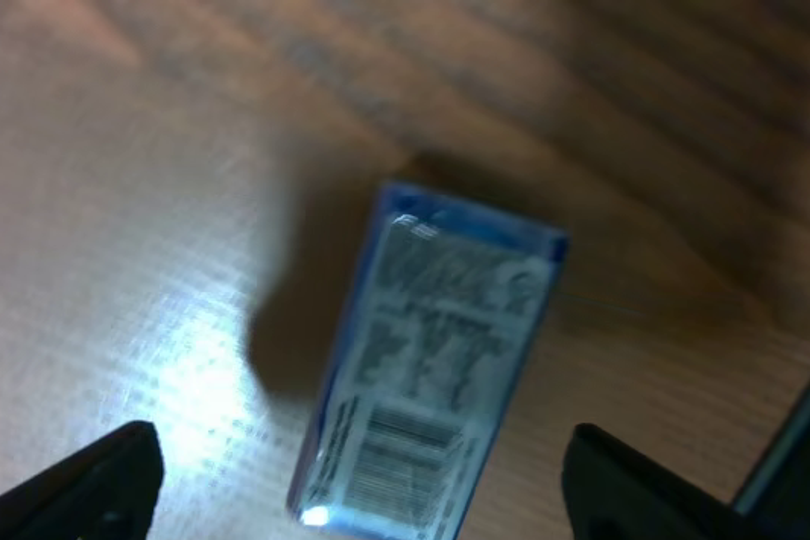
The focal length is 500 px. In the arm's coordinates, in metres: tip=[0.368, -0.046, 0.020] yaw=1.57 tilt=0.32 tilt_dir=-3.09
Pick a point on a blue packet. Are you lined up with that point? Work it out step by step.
Blue packet: pixel (438, 373)
Where the gripper would land: (353, 429)
Offset right in the picture ≈ 0.017 m
Offset up in the picture ≈ 0.013 m
Picture right, in the arm's axes = (cos(yaw), sin(yaw)) = (cos(1.57), sin(1.57)) = (0.001, 1.000)
Picture up, in the arm's axes = (-sin(yaw), cos(yaw)) = (-1.000, 0.001)
Move = offset right × picture right + offset up × picture up = 0.017 × (0.001, 1.000) + 0.013 × (-1.000, 0.001) = (-0.013, 0.017) m
Goal = tip + move = (0.368, -0.046) + (-0.013, 0.017) = (0.355, -0.029) m
Distance to move = √((-0.013)² + 0.017²) = 0.021 m
Lined up (within 0.02 m)? 0.021 ≥ 0.02, so no
